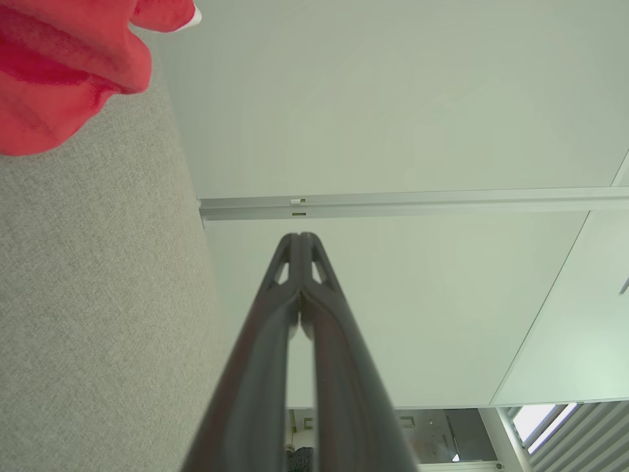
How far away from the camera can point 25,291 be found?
0.141 meters

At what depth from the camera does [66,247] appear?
0.546 feet

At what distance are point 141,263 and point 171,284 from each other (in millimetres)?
59

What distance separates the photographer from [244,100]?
0.545 meters

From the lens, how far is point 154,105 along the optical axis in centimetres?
27.4

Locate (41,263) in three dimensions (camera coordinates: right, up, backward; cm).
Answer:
(-13.8, -1.4, -15.0)

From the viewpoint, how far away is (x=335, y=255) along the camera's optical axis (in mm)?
724

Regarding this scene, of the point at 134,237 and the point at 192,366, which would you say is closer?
the point at 134,237

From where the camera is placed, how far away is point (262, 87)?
0.534 m

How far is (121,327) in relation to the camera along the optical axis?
21.5cm

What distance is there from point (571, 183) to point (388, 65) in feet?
1.310

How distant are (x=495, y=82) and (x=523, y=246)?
1.151ft

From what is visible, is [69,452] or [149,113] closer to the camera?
[69,452]

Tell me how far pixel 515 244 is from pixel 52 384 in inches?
30.43

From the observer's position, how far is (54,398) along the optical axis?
157 millimetres

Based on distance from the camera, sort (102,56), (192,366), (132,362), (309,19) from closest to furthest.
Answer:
(102,56)
(132,362)
(192,366)
(309,19)

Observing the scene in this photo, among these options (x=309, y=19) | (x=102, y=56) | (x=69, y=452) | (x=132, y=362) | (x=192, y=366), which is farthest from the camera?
(x=309, y=19)

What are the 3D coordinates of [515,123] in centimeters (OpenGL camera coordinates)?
(33.5, 18.8, -55.2)

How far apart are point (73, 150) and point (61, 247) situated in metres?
0.057

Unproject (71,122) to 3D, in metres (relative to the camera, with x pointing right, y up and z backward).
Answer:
(-0.108, 0.051, -0.131)

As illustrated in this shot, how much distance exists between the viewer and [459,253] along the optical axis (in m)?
0.711

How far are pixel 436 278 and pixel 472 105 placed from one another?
375 millimetres

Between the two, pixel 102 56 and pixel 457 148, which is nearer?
pixel 102 56
